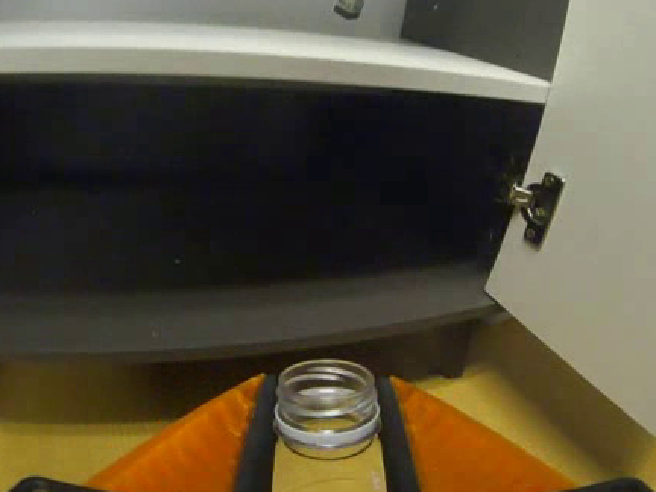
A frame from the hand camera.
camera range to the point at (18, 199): 15.9 in.
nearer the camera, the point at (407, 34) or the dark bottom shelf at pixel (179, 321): The dark bottom shelf at pixel (179, 321).
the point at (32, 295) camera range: 11.9 in.
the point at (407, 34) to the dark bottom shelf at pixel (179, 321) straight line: 16.4 in.
